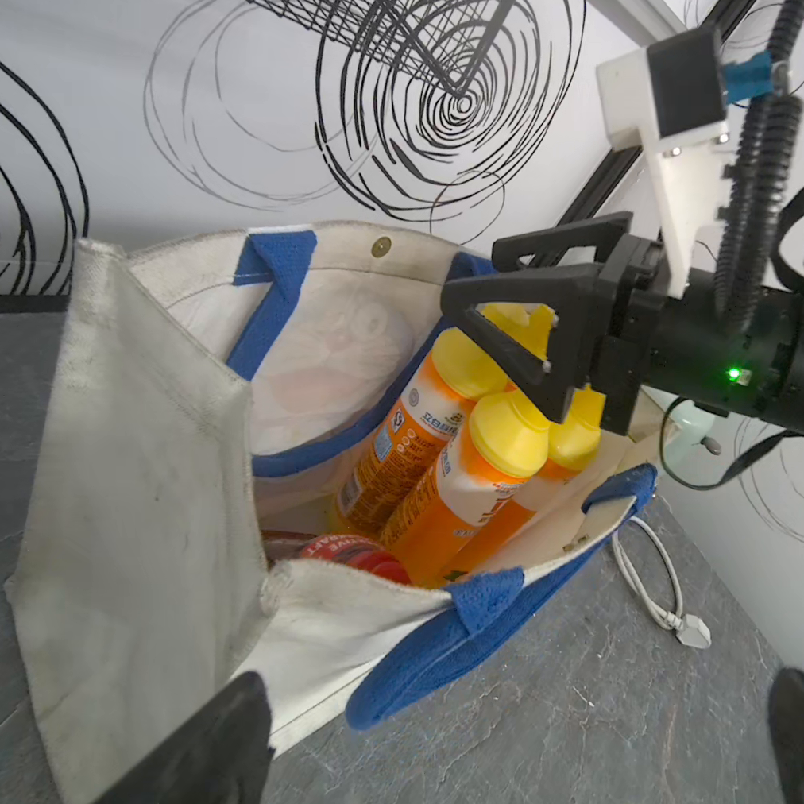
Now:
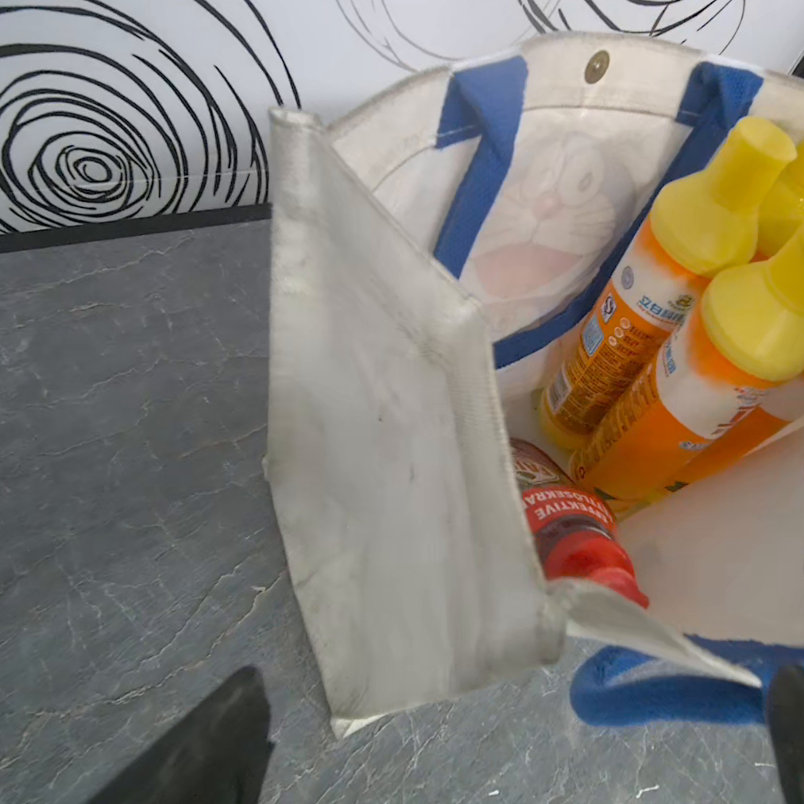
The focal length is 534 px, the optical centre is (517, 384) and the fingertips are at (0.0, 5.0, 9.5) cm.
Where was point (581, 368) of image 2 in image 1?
[372, 472]
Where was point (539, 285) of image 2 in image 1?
[330, 403]
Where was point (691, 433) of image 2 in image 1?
[463, 522]
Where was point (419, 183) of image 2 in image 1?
[215, 309]
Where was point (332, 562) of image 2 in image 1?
[90, 677]
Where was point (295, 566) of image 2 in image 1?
[40, 694]
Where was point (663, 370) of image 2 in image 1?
[442, 471]
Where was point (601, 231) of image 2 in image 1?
[387, 362]
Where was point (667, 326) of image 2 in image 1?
[444, 437]
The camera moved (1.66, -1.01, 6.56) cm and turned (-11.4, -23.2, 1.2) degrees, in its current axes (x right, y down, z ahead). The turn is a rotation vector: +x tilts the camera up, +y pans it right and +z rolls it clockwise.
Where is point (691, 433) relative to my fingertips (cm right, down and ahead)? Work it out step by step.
In image 1: (463, 522)
Lens distortion: small, but non-square pixels can throw off triangulation
Estimated depth ≈ 27.3 cm
Right of the camera ≈ 8.9 cm
Down from the camera ≈ 2.3 cm
From the fingertips = (right, down, depth) - fingertips = (8.9, 2.3, 27.3) - (0.0, 5.0, 9.5) = (8.9, -2.7, 17.8) cm
Would the fingertips close on that exact spot? no
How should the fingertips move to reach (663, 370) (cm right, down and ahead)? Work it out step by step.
In image 1: (442, 471)
Lens distortion: small
Corrected for the turn = (442, 471) rotated by (11.4, 23.2, -1.2) degrees = (663, 363)
Parallax in y = 363 - 370 = -7 px, too small to triangulate
Estimated depth ≈ 26.7 cm
Right of the camera = (x - centre x) * depth / focal length = (663 - 517) * 26.7 / 534 = 7.3 cm
Down from the camera = (y - centre y) * depth / focal length = (370 - 384) * 26.7 / 534 = -0.7 cm
From the fingertips = (right, down, depth) - fingertips = (7.3, -0.7, 26.7) - (0.0, 5.0, 9.5) = (7.3, -5.7, 17.2) cm
Would the fingertips close on that exact spot? no
